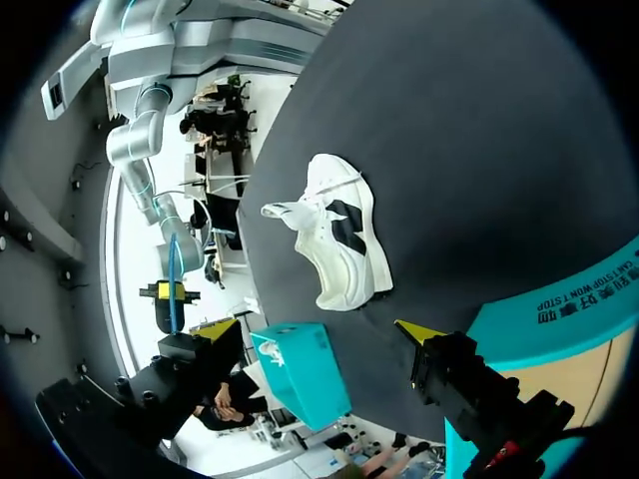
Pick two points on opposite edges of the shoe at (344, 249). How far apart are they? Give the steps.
Actual span ~ 21.4 cm
Endpoints: (306, 185), (372, 295)
Apparent span = sqrt((372 - 306)**2 + (295 - 185)**2) = 128 px
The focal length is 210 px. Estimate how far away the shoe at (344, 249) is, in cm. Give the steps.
Depth = focal length * actual span / apparent span = 210 * 21.4 / 128 = 35.1 cm
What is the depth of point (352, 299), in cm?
30.7
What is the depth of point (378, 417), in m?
0.390
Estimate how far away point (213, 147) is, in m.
3.007
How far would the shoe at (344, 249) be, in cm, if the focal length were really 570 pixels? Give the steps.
Depth = focal length * actual span / apparent span = 570 * 21.4 / 128 = 95.3 cm
